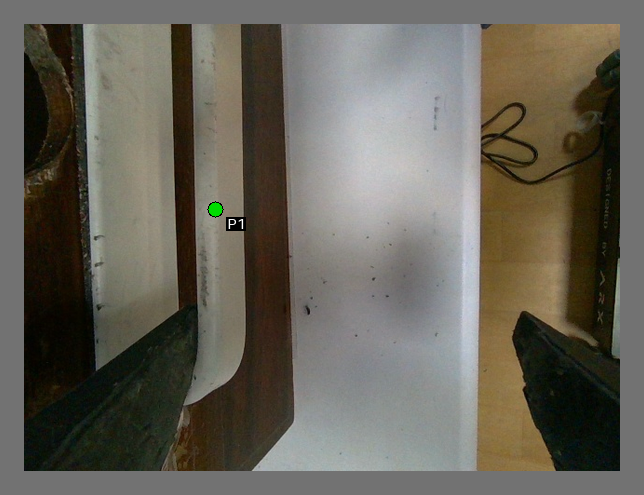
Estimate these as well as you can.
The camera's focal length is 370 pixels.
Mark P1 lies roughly 0.048m from the fingertips.
